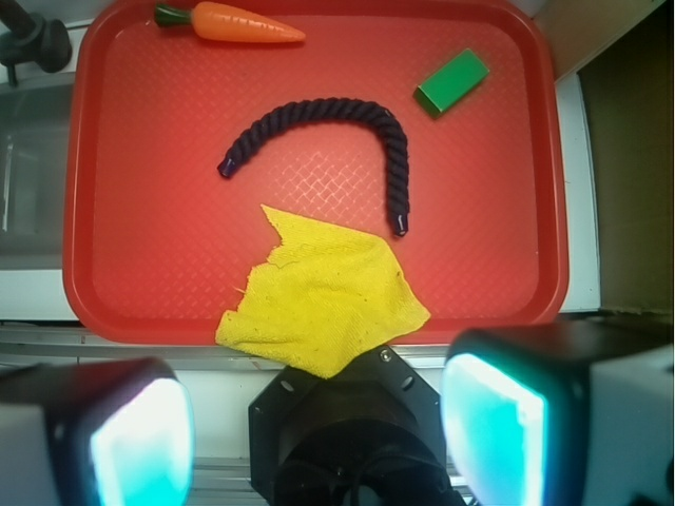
Q: depth of pixel x=150, y=113
Measure in cm. Format: JSON
A: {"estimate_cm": 27.8}
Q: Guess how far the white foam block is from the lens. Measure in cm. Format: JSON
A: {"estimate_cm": null}
Q: camera to the green block distance pls
Measure in cm. Format: JSON
A: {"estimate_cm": 27.4}
